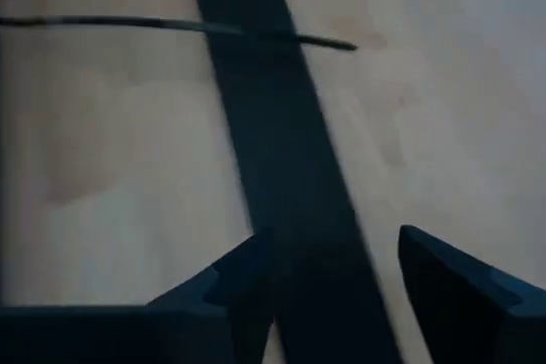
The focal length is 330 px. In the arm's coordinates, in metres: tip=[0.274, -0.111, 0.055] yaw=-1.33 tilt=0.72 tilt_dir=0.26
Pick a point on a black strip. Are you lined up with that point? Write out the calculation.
Black strip: pixel (331, 317)
Spot straight below the gripper: (333, 258)
Error right in the image ≈ -0.001 m
Error up in the image ≈ -0.025 m
Image right, in the arm's axes = (cos(yaw), sin(yaw)) = (cos(-1.33), sin(-1.33)) = (0.238, -0.971)
Image up, in the arm's axes = (-sin(yaw), cos(yaw)) = (0.971, 0.238)
Move = error right × image right + error up × image up = -0.001 × (0.238, -0.971) + (-0.025) × (0.971, 0.238) = (-0.025, -0.005) m
New position = tip + move = (0.274, -0.111) + (-0.025, -0.005) = (0.249, -0.116) m
Length of the move = √((-0.025)² + (-0.005)²) = 0.025 m
Lined up (within 0.02 m)? 0.025 ≥ 0.02, so no
